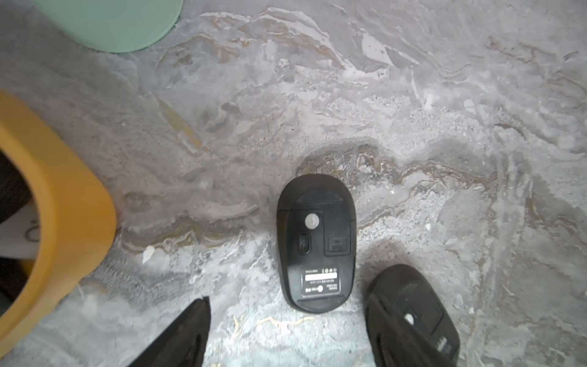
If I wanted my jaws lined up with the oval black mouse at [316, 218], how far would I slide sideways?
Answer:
right: 0.8 inches
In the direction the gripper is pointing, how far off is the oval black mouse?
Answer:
2.2 inches
